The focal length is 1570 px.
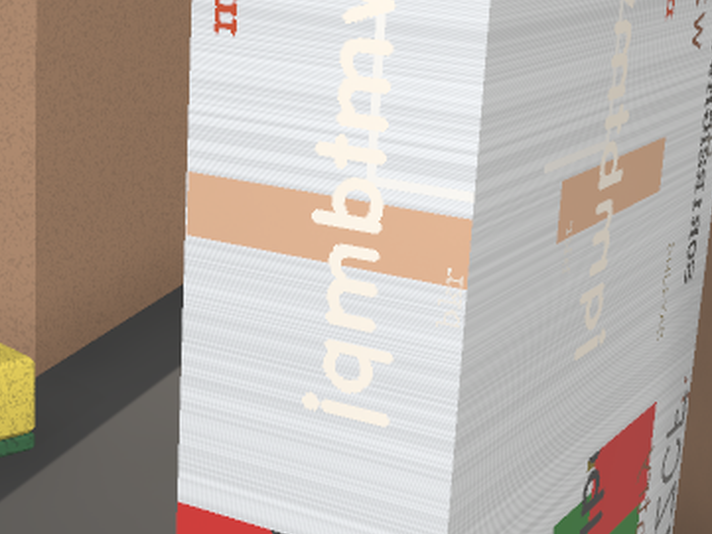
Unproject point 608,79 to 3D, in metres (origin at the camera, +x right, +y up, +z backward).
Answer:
(0.051, 0.038, -0.327)

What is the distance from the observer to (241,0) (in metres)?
0.291

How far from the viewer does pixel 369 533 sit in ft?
0.989

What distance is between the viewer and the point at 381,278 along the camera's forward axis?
11.37 inches

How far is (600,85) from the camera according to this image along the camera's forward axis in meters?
0.324

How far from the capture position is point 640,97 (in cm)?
34.7

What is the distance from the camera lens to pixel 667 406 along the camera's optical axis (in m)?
0.412

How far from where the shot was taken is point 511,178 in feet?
0.953

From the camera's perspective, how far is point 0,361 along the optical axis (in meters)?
0.534

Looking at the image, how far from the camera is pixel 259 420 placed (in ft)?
1.012
